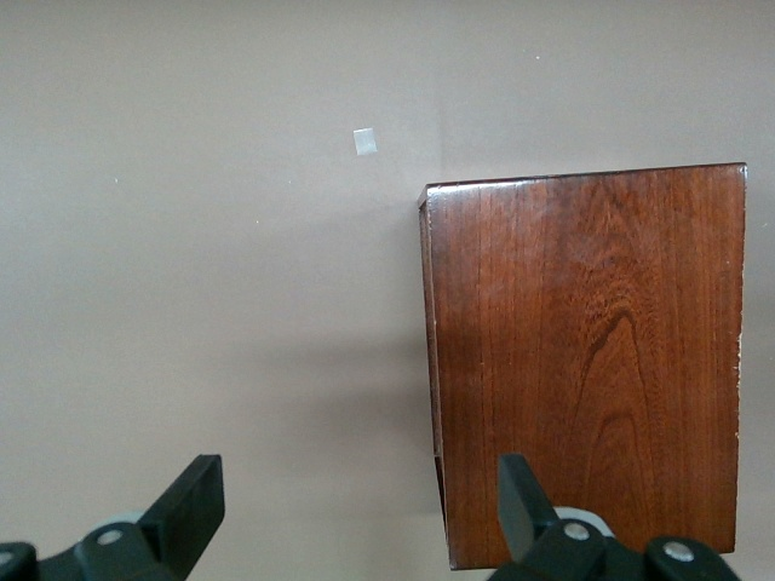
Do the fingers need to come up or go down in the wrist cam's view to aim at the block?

Up

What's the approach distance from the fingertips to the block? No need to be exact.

9 inches

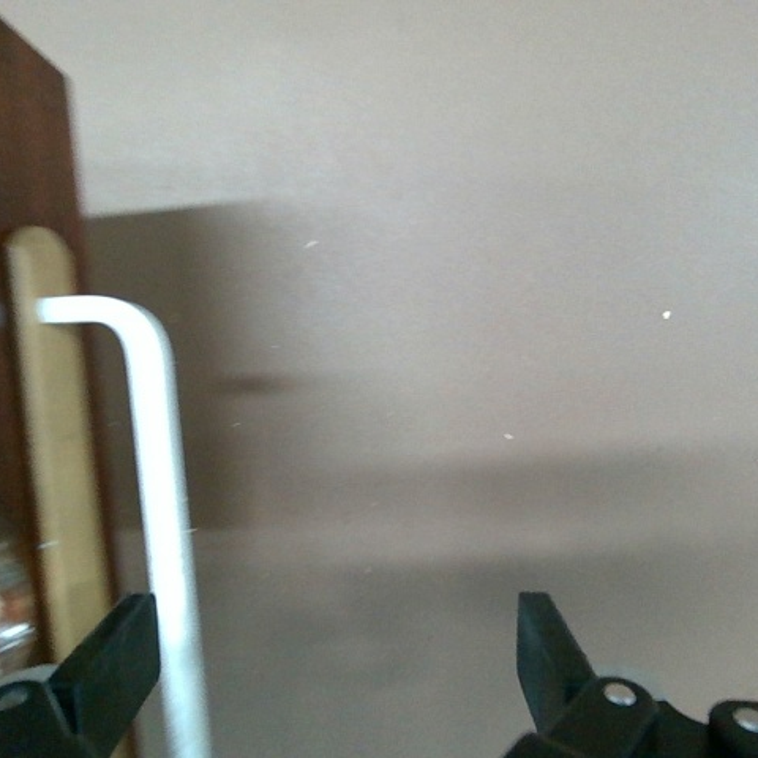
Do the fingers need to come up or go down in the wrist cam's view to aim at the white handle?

Up

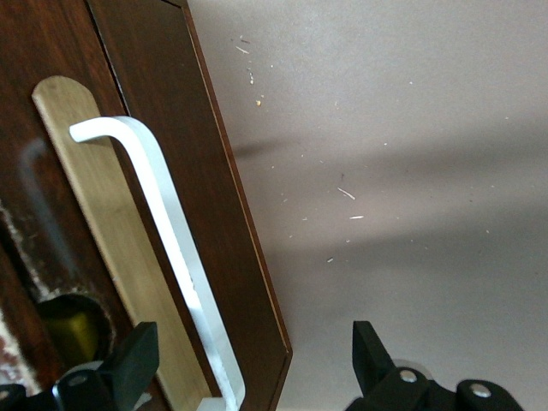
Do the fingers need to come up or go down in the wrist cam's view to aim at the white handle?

Up

